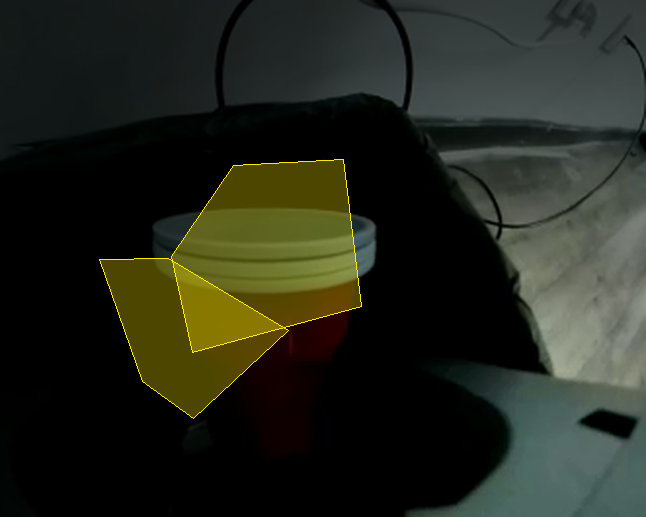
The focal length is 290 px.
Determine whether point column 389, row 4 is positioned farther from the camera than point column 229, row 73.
No.

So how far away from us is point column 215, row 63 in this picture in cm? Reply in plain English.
About 22.0 cm.

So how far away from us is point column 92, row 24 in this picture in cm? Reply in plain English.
13.6 cm or so.

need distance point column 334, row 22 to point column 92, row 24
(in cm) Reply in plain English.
21.4 cm or so.

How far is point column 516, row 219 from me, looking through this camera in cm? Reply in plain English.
Around 61.6 cm.

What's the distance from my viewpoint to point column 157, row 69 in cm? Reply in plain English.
The depth is 20.2 cm.

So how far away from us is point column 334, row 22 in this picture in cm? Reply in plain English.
22.2 cm from the camera.

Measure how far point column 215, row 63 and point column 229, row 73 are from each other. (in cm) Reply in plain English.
Around 2.0 cm, point to point.

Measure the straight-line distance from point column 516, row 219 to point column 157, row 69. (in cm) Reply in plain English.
Roughly 71.7 cm.

